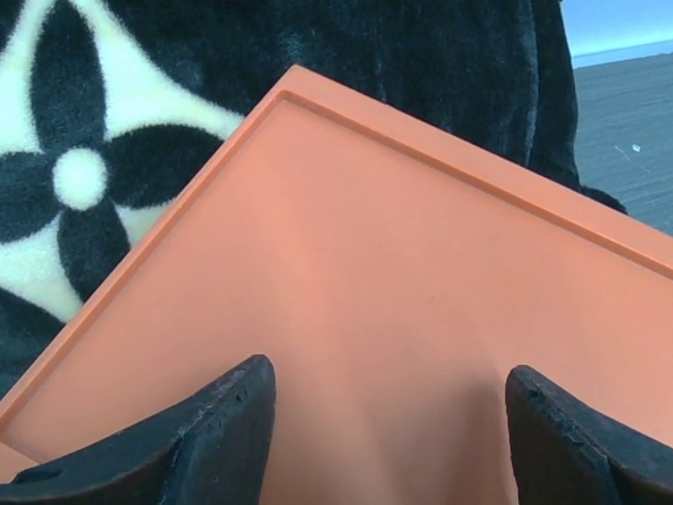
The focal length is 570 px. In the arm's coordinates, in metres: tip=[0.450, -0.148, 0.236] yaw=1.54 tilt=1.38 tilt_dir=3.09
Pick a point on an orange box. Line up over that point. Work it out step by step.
Orange box: at (361, 253)
Spot straight below the gripper: (381, 389)
Offset right in the image ≈ -0.007 m
Offset up in the image ≈ 0.043 m
Image right, in the arm's axes = (cos(yaw), sin(yaw)) = (cos(1.54), sin(1.54)) = (0.031, 1.000)
Image up, in the arm's axes = (-sin(yaw), cos(yaw)) = (-1.000, 0.031)
Move = offset right * image right + offset up * image up = -0.007 * (0.031, 1.000) + 0.043 * (-1.000, 0.031) = (-0.043, -0.006) m
New position = tip + move = (0.450, -0.148) + (-0.043, -0.006) = (0.407, -0.154) m
Length of the move = sqrt((-0.043)^2 + (-0.006)^2) = 0.043 m
Lined up before the move (within 0.02 m)? 0.043 >= 0.02, so no
